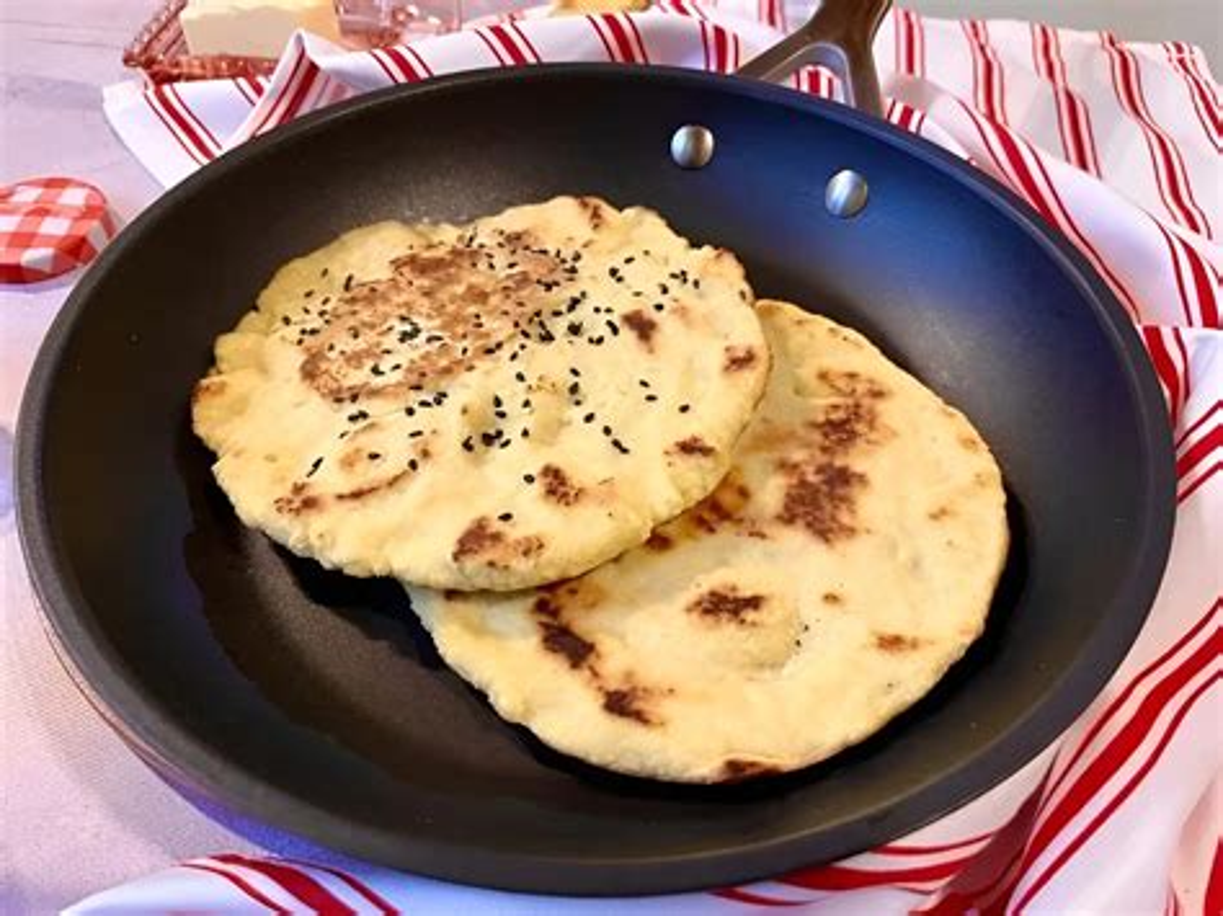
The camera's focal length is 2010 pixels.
Estimate the real-world distance between the plain flatbread at (762, 587) and the frying pan rim at (581, 870). (Unit: inches) Return JSON.
=> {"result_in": 4.3}
How wide must the gripper open to fit around the frying pan rim at (581, 870) in inches? Return JSON.
=> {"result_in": 10.7}
